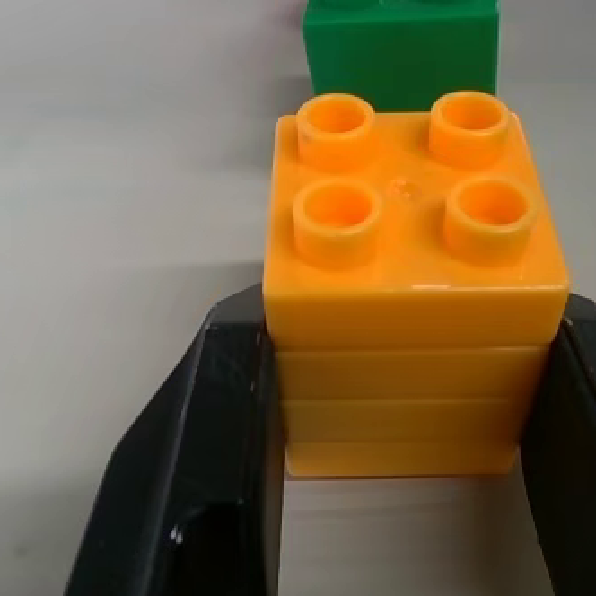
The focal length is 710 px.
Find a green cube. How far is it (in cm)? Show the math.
Position in the image: (401, 18)
Edge pixels: (304, 17), (496, 5)
Apparent span = sqrt((496 - 304)^2 + (17 - 5)^2) = 192 px
Physical span: about 2.8 cm
Distance = focal length * physical span / apparent span = 710 * 2.8 / 192 = 10.4 cm
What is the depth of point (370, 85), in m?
0.11
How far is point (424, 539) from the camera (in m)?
0.08
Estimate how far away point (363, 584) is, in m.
0.08
